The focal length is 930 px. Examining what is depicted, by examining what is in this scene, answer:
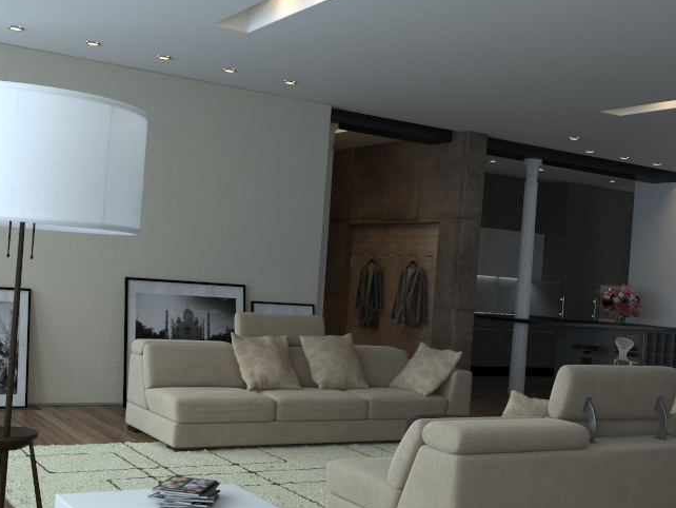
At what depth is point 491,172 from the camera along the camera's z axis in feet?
45.5

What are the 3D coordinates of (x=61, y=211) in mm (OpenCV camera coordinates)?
(-753, -116, 2549)

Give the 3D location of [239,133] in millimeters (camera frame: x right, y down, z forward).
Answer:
(-935, -1143, 8894)

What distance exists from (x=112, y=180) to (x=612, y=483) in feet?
8.99

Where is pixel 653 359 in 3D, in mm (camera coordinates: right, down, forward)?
(4106, 1379, 12125)

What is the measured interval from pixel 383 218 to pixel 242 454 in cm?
573

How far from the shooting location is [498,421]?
4.06m

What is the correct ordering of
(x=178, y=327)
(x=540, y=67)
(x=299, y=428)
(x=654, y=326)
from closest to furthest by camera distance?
1. (x=299, y=428)
2. (x=540, y=67)
3. (x=178, y=327)
4. (x=654, y=326)

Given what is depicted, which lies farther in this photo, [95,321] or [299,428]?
[95,321]

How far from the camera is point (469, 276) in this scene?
409 inches

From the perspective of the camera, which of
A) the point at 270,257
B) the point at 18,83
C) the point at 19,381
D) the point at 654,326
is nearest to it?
the point at 18,83

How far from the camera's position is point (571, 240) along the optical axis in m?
14.4

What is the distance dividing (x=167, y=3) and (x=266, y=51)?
4.12 feet

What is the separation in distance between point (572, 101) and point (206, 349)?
396 centimetres

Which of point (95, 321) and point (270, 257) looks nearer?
point (95, 321)

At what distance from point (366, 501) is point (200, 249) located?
4.80 meters

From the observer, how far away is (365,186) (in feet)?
39.5

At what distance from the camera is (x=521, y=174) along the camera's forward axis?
45.5 ft

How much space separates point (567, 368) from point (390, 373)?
3585mm

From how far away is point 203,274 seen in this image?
8720 millimetres

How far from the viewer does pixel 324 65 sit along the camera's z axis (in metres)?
7.71

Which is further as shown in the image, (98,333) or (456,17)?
(98,333)

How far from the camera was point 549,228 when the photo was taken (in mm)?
14596
